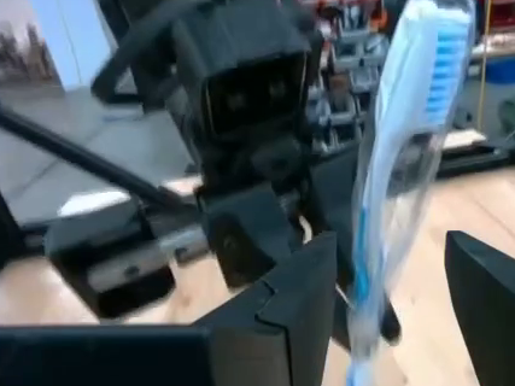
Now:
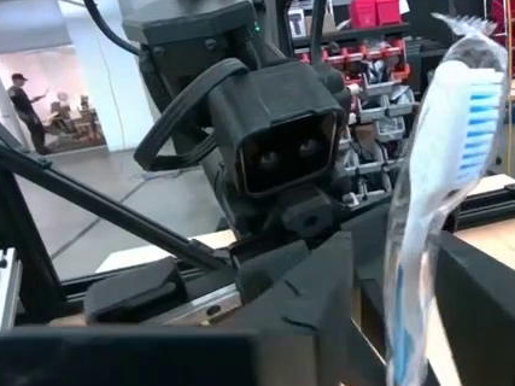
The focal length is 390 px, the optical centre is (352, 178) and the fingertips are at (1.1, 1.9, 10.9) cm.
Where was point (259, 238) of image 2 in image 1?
[227, 181]
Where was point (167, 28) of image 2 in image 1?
out of view
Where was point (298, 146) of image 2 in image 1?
[267, 89]
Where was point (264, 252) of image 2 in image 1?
[231, 196]
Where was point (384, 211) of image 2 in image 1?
[353, 158]
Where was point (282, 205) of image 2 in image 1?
[251, 148]
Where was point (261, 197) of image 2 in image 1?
[228, 139]
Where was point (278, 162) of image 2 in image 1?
[245, 103]
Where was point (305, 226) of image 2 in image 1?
[274, 169]
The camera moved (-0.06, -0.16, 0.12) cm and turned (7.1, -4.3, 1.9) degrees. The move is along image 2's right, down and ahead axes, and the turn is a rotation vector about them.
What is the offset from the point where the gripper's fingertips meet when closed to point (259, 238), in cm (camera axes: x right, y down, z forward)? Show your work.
In image 1: (227, 181)
Lens distortion: small
With the camera's turn undone = (227, 181) rotated by (-7.1, 4.3, -1.9) degrees = (259, 233)
Disparity in y = 233 − 238 = -5 px, too small to triangulate
Estimated depth ≈ 18.1 cm
Right of the camera = (x − centre x) × depth / focal length = (259 − 352) × 18.1 / 390 = -4.3 cm
Down from the camera = (y − centre y) × depth / focal length = (238 − 178) × 18.1 / 390 = 2.8 cm
Offset = (right, down, depth) − fingertips = (-4.3, 2.8, 18.1) − (1.1, 1.9, 10.9) = (-5.4, 0.9, 7.2) cm
Between the fingers? no
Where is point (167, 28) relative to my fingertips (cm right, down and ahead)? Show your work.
In image 1: out of view, so can't triangulate
Estimated depth ≈ 18.5 cm
Right of the camera ≈ -8.9 cm
Down from the camera ≈ -7.2 cm
Offset = (right, down, depth) − fingertips = (-8.9, -7.2, 18.5) − (1.1, 1.9, 10.9) = (-10.0, -9.1, 7.6) cm
Between the fingers? no
